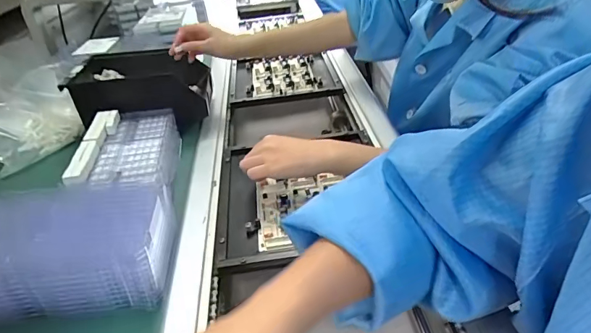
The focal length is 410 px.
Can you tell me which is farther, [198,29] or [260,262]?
[198,29]

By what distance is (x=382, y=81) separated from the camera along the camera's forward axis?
65.79 inches

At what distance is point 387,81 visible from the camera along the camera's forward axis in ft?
5.537

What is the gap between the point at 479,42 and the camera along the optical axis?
53.8cm

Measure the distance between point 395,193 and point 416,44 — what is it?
1.327 ft

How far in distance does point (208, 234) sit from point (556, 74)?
396mm

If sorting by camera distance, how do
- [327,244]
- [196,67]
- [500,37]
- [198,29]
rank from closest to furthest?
[327,244] < [500,37] < [198,29] < [196,67]

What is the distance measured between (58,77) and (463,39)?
0.677 m

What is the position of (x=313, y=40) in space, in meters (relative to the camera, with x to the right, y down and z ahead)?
(0.032, -0.229, 0.746)

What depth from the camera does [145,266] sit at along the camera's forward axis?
406 mm

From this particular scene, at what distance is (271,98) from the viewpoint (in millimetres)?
786

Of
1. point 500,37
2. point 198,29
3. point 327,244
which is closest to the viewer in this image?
point 327,244

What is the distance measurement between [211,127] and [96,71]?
237 millimetres

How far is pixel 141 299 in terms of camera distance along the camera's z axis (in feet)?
1.380

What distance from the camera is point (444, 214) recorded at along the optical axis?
1.027 ft

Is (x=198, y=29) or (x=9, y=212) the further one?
(x=198, y=29)

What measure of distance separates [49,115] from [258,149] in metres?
0.434

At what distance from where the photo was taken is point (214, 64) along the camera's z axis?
803 millimetres

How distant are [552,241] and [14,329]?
48.0 cm

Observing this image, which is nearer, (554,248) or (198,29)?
(554,248)

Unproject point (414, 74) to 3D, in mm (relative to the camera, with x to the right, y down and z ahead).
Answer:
(205, -157, 704)

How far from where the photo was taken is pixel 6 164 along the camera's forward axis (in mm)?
629

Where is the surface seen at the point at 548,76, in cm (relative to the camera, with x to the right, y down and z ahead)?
(18.0, -6.4, 29.2)
